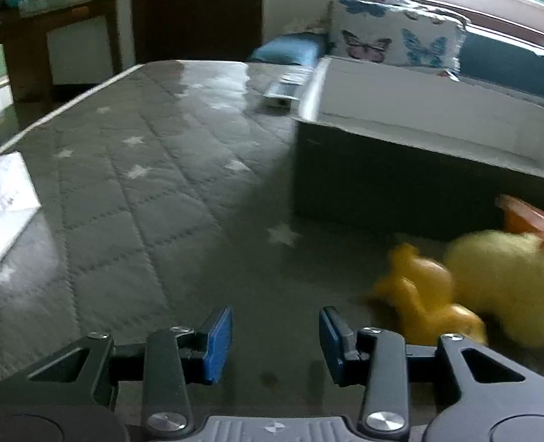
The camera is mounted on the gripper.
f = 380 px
Operator: Which of the grey quilted worktop near (152, 191) and pixel (7, 192) is at the front, depth-wise? Tell me briefly.
Robot: Pixel (7, 192) is in front.
Operator: what is distance of pixel (335, 403) to the camera
Tell me briefly.
Robot: 6.7 in or so.
Operator: Depth reading at pixel (238, 162)? Tell me briefly.
Robot: It's roughly 14.2 in from the lens.
Operator: Roughly how far is pixel (504, 178) from the grey quilted worktop near (152, 191) in the actual scene? Tell me briefly.
Robot: Just about 10.9 in.
